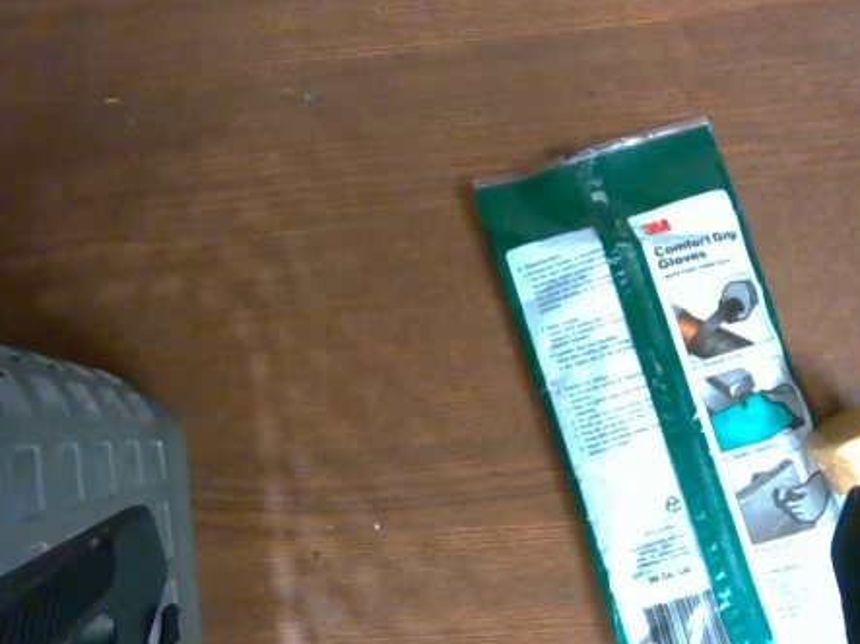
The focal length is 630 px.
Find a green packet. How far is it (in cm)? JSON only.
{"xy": [633, 286], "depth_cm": 33.7}
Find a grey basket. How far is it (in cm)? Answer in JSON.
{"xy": [18, 445], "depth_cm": 21.5}
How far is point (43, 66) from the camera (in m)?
0.40
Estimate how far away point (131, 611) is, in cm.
8.5
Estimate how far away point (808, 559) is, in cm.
31.4
